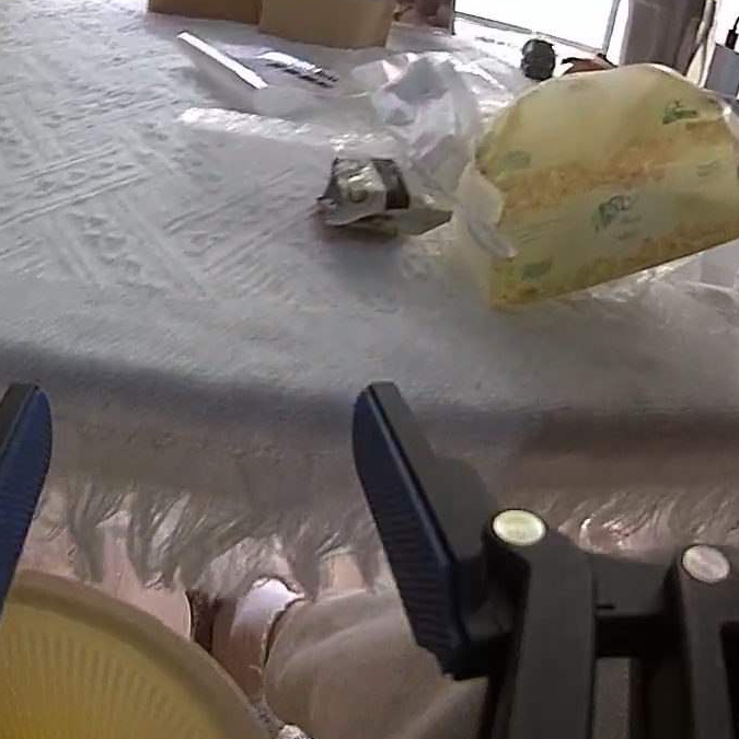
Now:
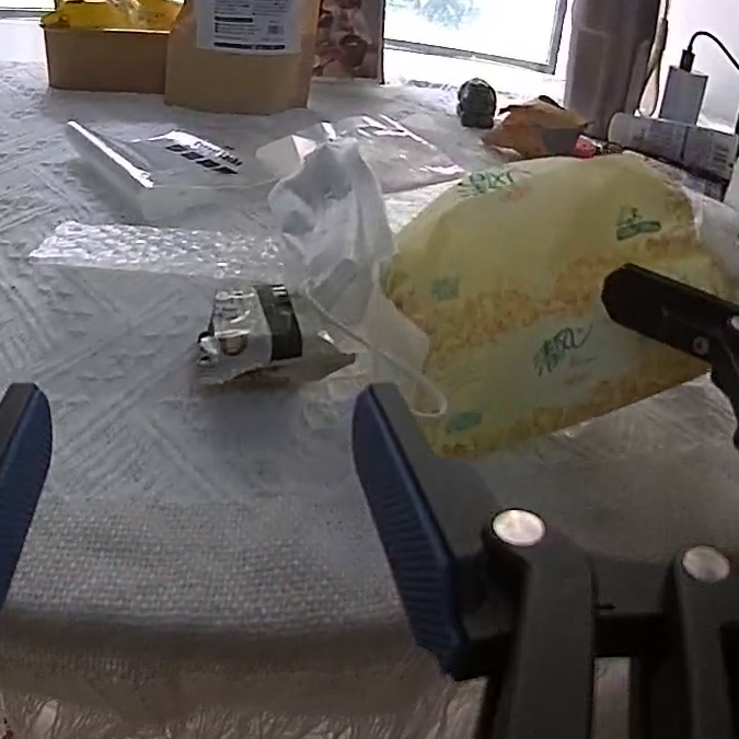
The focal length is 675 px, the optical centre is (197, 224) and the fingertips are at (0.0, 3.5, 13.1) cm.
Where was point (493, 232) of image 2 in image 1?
[560, 116]
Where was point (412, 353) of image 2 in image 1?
[491, 209]
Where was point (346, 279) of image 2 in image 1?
[446, 152]
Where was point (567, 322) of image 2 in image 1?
[619, 191]
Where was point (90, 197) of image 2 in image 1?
[205, 95]
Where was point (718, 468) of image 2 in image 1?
out of view
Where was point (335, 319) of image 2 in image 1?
[436, 182]
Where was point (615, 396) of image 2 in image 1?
[658, 253]
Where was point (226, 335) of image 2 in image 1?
[350, 187]
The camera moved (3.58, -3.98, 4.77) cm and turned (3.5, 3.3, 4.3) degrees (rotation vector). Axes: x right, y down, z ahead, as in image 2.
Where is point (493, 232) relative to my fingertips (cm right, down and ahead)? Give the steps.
In image 1: (560, 116)
Lens distortion: too large to triangulate
Depth ≈ 19.3 cm
Right of the camera ≈ 9.1 cm
Down from the camera ≈ 0.2 cm
Offset = (right, down, depth) - fingertips = (9.1, 0.2, 19.3) - (0.0, 3.5, 13.1) = (9.1, -3.3, 6.2) cm
Between the fingers? no
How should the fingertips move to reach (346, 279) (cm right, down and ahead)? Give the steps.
In image 1: (446, 152)
Lens distortion: too large to triangulate
Depth ≈ 22.4 cm
Right of the camera = (x - centre x) · depth / focal length = (346 - 197) · 22.4 / 675 = 4.9 cm
Down from the camera = (y - centre y) · depth / focal length = (279 - 224) · 22.4 / 675 = 1.8 cm
Offset = (right, down, depth) - fingertips = (4.9, 1.8, 22.4) - (0.0, 3.5, 13.1) = (4.9, -1.7, 9.3) cm
Between the fingers? no
